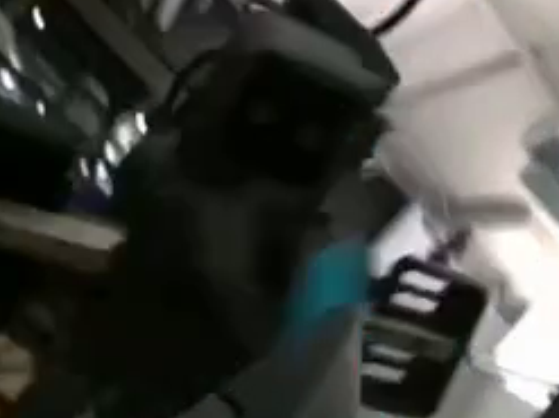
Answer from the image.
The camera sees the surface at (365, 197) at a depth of 520.6cm.
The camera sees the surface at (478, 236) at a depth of 479.3cm.
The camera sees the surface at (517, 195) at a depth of 418.5cm.
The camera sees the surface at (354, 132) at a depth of 24.9cm.
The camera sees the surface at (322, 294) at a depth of 21.5cm.
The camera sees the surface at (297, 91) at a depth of 23.9cm.
